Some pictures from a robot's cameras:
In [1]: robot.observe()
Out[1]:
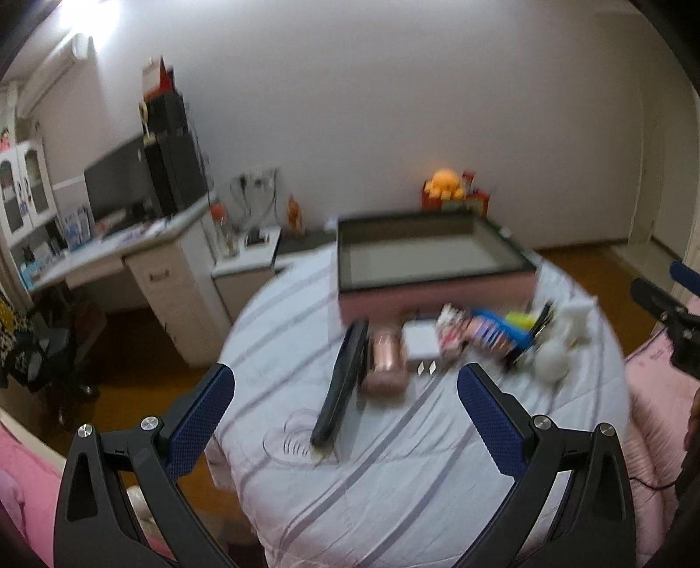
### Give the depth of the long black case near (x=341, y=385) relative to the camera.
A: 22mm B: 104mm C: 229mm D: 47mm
C

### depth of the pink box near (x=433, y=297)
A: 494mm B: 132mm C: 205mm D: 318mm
D

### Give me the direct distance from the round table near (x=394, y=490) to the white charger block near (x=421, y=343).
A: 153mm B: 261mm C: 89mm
A

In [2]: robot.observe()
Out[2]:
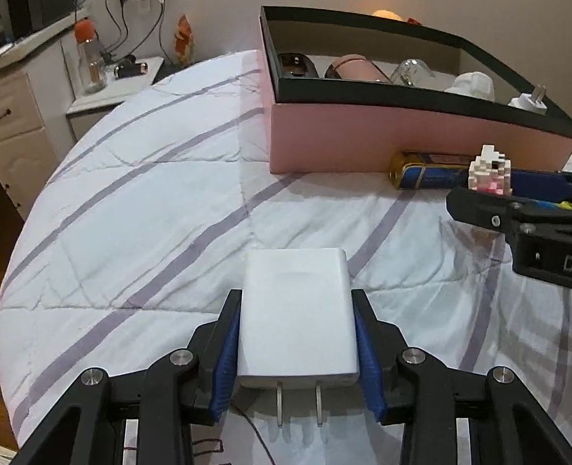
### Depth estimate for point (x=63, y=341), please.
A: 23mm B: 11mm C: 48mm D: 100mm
D

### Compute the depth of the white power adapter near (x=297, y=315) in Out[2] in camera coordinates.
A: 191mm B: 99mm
B

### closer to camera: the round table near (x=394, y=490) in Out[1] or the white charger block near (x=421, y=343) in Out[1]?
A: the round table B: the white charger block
A

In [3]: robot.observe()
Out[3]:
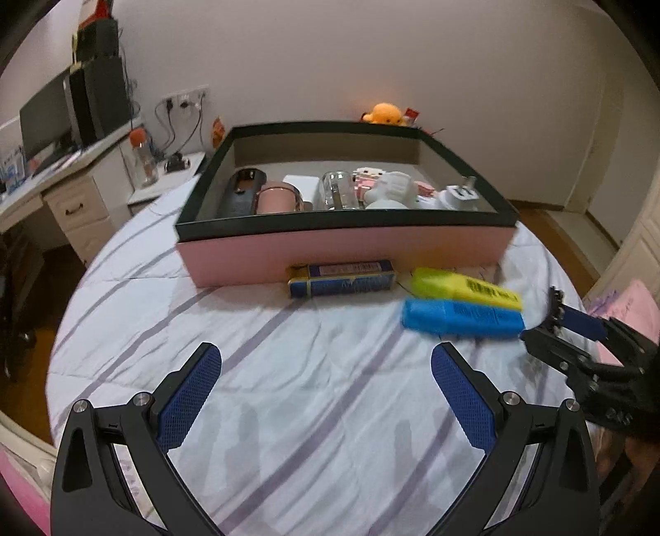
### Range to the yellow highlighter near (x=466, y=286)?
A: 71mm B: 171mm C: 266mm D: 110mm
B

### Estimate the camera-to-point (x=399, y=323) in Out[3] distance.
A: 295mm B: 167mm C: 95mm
B

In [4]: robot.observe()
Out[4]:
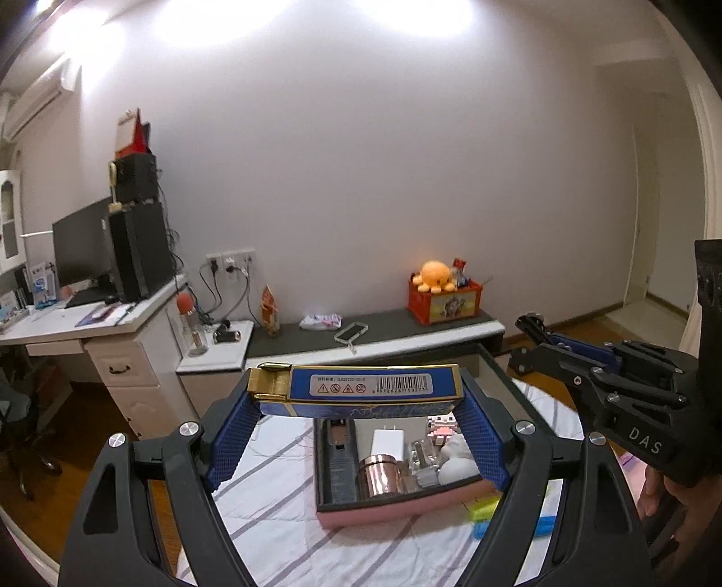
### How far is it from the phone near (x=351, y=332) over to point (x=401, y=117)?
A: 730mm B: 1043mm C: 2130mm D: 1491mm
B

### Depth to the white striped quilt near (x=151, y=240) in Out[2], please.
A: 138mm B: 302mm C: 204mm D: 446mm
A

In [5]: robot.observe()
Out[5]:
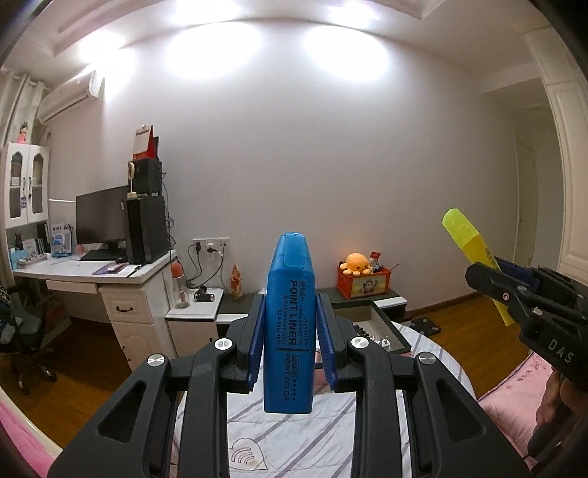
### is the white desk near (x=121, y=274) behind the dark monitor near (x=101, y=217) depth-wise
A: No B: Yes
A

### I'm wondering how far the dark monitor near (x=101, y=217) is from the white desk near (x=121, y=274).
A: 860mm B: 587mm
B

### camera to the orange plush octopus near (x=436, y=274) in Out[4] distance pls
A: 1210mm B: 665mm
A

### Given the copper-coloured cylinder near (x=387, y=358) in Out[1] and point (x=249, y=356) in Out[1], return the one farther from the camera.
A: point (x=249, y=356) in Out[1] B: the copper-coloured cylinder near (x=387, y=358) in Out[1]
A

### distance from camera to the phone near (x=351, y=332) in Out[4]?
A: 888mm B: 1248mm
B

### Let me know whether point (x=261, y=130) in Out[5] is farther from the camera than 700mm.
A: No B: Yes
B

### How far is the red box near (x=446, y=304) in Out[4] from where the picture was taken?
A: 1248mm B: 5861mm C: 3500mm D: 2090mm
A

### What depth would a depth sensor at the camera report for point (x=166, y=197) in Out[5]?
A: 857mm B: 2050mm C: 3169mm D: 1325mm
D

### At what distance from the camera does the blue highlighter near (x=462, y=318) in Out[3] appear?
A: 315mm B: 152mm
B

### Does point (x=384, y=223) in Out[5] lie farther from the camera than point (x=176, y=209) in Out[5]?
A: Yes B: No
A

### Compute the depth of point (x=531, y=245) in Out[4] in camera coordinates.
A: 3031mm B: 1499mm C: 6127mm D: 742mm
B

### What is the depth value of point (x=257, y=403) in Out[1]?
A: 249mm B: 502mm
A

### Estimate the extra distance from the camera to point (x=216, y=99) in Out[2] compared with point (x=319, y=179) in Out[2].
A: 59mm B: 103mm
A

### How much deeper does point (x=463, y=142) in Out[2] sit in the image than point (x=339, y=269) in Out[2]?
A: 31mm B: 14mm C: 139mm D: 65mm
D

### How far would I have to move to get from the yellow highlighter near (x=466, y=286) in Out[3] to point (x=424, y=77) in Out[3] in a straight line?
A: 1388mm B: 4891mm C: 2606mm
A

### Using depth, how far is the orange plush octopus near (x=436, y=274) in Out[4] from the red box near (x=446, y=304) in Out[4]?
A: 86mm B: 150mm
B

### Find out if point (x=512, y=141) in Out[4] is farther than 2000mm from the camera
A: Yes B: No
B

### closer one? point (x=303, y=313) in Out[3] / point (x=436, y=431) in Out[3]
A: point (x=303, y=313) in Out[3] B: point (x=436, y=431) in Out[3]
B

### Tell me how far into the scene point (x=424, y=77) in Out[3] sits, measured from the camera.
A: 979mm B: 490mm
A

